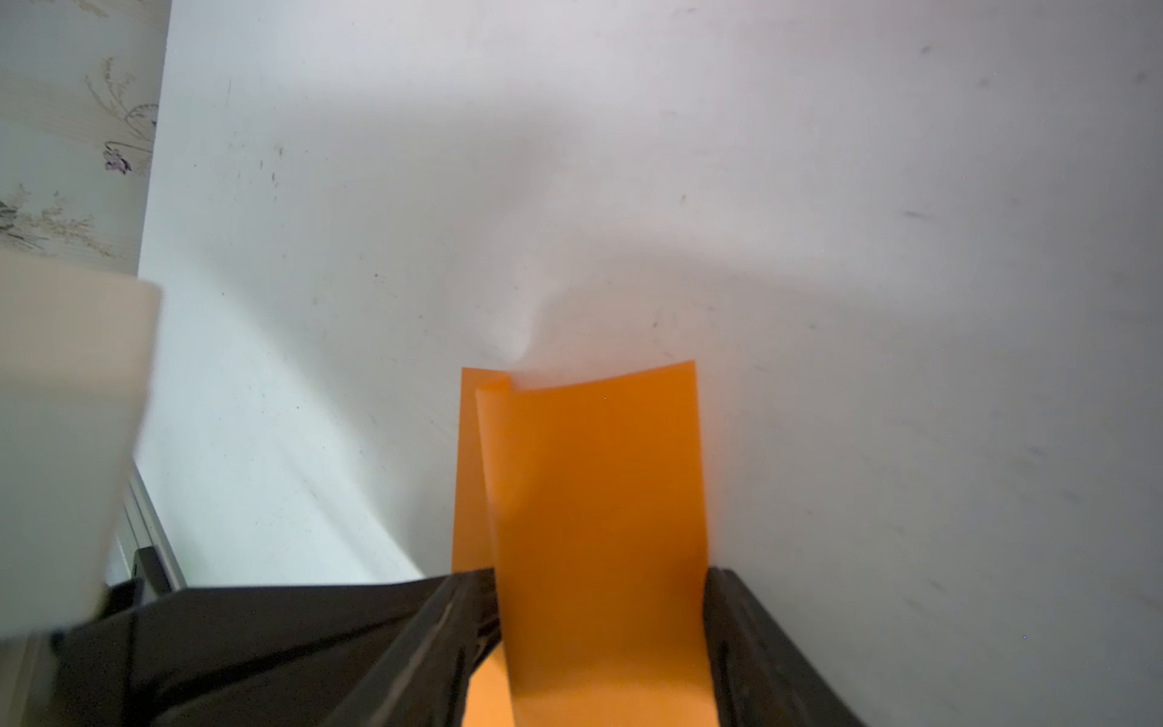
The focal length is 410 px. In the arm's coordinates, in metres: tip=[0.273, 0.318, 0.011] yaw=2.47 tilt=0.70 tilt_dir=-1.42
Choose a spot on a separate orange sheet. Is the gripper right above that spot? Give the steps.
Separate orange sheet: at (627, 670)
Spot straight below the gripper: (612, 571)
Error right in the picture ~ 0.011 m
Error up in the picture ~ -0.013 m
Picture right, in the arm's axes = (cos(yaw), sin(yaw)) = (cos(2.47), sin(2.47)) = (-0.783, 0.622)
Picture up, in the arm's axes = (-sin(yaw), cos(yaw)) = (-0.622, -0.783)
Move = error right * picture right + error up * picture up = 0.011 * (-0.783, 0.622) + (-0.013) * (-0.622, -0.783) = (-0.001, 0.017) m
Goal = tip + move = (0.273, 0.318) + (-0.001, 0.017) = (0.272, 0.335) m
Length of the move = sqrt((-0.001)**2 + 0.017**2) = 0.017 m
Lined up (within 0.02 m)? 0.017 < 0.02, so yes
